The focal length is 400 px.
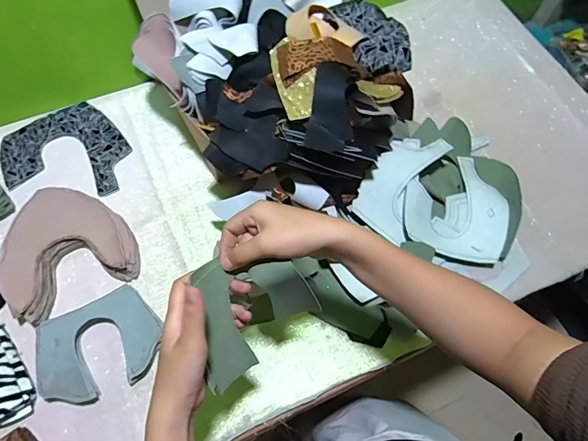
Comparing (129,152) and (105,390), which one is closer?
(105,390)

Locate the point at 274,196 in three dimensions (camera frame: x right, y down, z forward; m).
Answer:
(-0.027, -0.033, 0.548)

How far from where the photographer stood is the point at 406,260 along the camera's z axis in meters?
0.358

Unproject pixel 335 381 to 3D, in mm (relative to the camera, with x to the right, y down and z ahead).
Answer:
(55, 213, 524)

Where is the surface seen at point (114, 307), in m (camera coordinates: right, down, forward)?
(-0.241, 0.117, 0.533)

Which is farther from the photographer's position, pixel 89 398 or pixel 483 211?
pixel 483 211

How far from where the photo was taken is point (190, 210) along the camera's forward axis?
0.623 m

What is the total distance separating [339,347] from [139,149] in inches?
17.69

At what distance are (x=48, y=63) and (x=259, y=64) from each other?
344mm

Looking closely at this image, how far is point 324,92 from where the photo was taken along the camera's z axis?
503mm

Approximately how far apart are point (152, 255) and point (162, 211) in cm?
7.2

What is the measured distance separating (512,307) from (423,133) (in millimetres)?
387

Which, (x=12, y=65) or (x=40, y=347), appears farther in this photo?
(x=12, y=65)

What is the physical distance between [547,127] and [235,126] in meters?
0.554

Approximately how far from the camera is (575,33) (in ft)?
2.888

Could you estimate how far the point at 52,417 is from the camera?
1.624ft

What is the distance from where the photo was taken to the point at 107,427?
0.507 m

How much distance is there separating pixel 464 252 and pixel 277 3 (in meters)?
0.478

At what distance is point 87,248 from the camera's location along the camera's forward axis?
0.575 metres

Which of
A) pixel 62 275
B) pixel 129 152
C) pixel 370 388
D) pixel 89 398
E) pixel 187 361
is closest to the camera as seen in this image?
pixel 187 361

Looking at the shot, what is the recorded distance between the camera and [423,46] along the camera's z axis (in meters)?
0.780

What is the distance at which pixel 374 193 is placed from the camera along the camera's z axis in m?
0.589

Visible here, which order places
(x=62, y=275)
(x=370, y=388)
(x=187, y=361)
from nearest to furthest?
(x=187, y=361)
(x=62, y=275)
(x=370, y=388)
